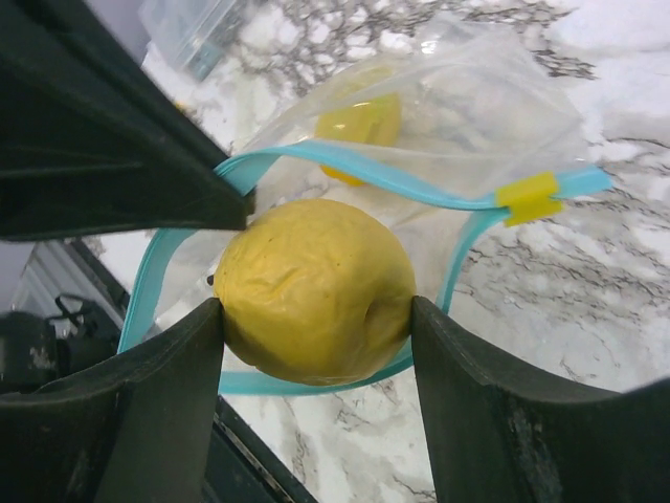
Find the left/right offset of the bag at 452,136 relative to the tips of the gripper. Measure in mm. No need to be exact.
Right by 98 millimetres.
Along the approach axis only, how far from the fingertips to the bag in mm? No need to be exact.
197 millimetres.
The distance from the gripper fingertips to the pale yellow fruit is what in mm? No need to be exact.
29 millimetres.
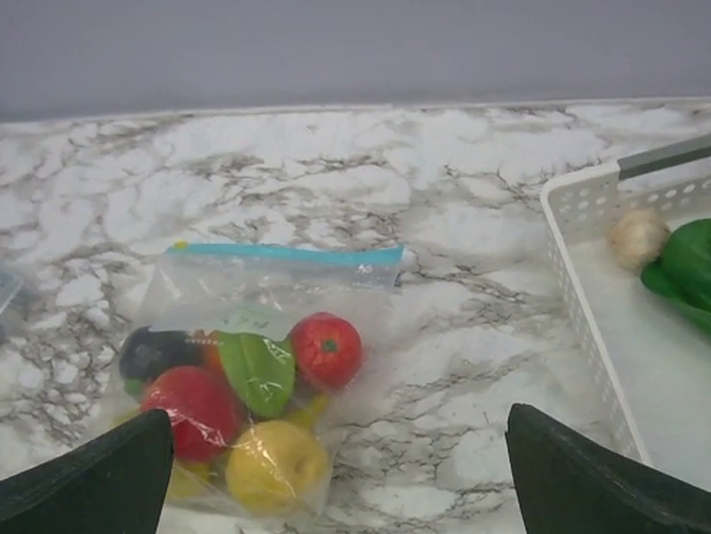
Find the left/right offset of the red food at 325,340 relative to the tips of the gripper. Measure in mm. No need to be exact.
Left by 20 millimetres.
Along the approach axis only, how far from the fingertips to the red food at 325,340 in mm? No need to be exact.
209 millimetres.
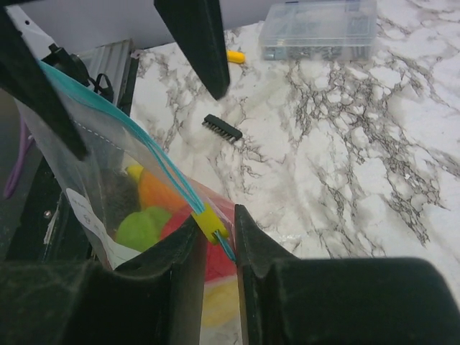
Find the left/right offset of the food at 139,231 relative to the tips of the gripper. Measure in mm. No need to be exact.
Left by 63 millimetres.
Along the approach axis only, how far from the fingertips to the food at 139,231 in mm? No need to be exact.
22 millimetres.
